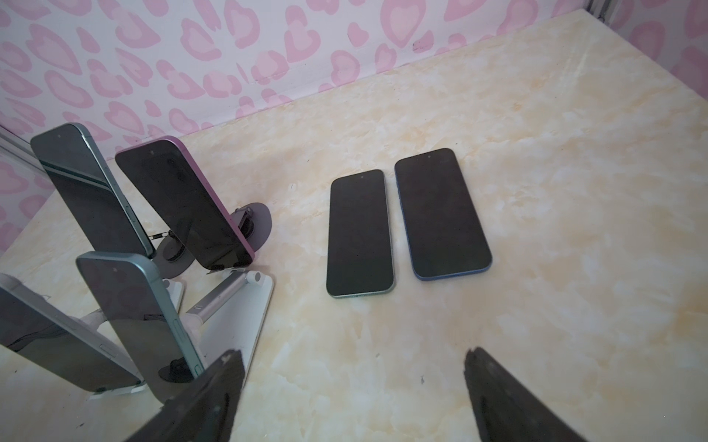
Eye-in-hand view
**Which way does the purple phone at (x=158, y=164) slide in the picture if it's pulled toward the blue-edged phone at (x=448, y=246), left or right?**
Right

**If the blue-edged phone at (x=448, y=246) started tipping sideways toward the purple phone at (x=158, y=164), which side of the blue-edged phone at (x=448, y=246), left or right as the camera sees it, would need a brace?**
Left

